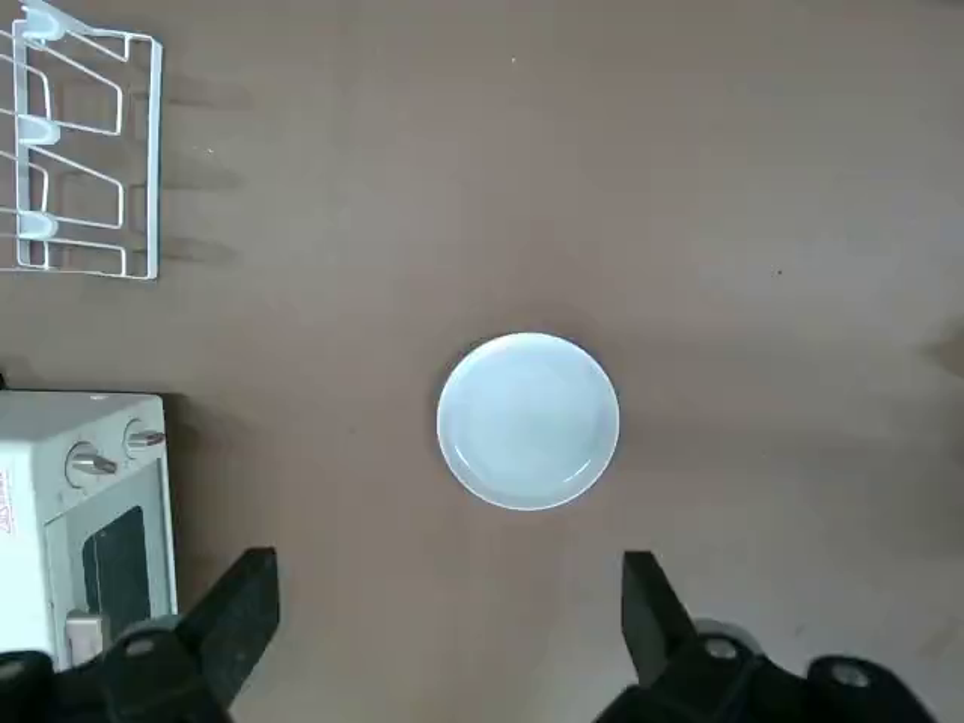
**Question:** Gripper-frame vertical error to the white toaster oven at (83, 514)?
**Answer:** Go 0.104m down.

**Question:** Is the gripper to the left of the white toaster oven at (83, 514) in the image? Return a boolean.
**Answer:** false

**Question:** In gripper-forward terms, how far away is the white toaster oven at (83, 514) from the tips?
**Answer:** 0.293m along the approach axis.

